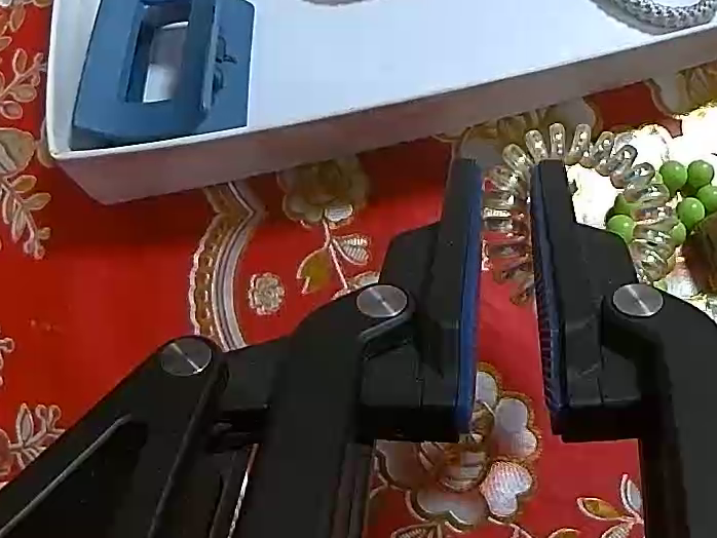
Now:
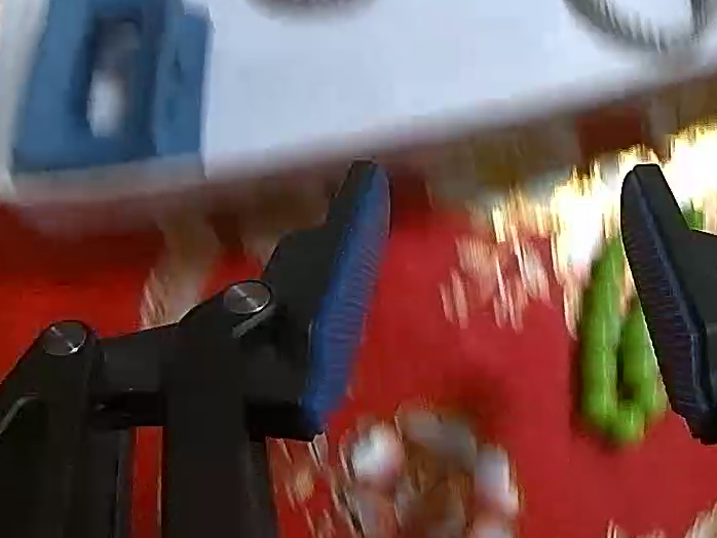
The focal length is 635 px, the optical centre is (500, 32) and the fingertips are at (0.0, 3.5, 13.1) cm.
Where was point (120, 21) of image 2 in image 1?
[170, 14]
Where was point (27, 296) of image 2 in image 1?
[84, 258]
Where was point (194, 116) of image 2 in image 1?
[241, 95]
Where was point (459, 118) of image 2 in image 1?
[482, 92]
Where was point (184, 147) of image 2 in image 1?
[232, 122]
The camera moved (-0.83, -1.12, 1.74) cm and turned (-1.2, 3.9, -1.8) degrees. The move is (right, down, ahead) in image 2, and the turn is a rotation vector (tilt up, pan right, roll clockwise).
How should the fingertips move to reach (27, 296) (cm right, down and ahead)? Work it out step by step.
Same point in image 1: (84, 258)
Lens distortion: too large to triangulate
Depth by eye ≈ 12.9 cm
Right of the camera ≈ -13.2 cm
Down from the camera ≈ 7.4 cm
Offset = (right, down, depth) - fingertips = (-13.2, 7.4, 12.9) - (0.0, 3.5, 13.1) = (-13.2, 3.9, -0.2) cm
Between the fingers? no
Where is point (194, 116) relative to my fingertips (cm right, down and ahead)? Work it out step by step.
Same point in image 1: (241, 95)
Lens distortion: too large to triangulate
Depth by eye ≈ 16.6 cm
Right of the camera ≈ -8.8 cm
Down from the camera ≈ 2.4 cm
Offset = (right, down, depth) - fingertips = (-8.8, 2.4, 16.6) - (0.0, 3.5, 13.1) = (-8.8, -1.1, 3.5) cm
Between the fingers? no
